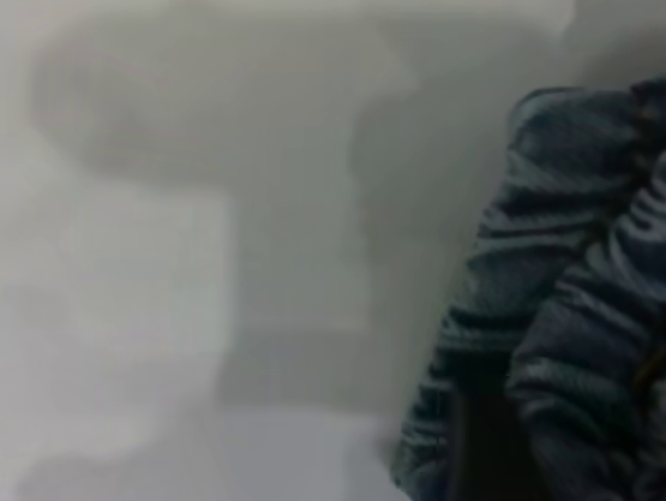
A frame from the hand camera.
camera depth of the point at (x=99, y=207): 13.7 cm
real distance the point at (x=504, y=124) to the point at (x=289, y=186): 4.3 cm
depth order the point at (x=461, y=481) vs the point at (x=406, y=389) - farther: The point at (x=406, y=389)
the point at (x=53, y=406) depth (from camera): 13.9 cm
